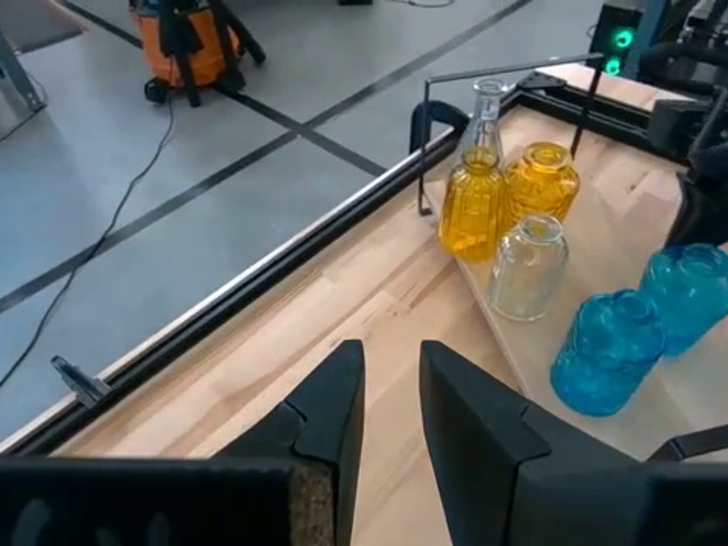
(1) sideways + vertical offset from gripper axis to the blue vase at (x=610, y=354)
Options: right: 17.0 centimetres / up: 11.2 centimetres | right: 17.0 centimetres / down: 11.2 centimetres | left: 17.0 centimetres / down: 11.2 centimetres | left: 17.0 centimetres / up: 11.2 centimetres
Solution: right: 17.0 centimetres / down: 11.2 centimetres
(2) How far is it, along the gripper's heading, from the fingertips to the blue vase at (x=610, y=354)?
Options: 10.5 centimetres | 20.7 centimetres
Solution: 20.7 centimetres
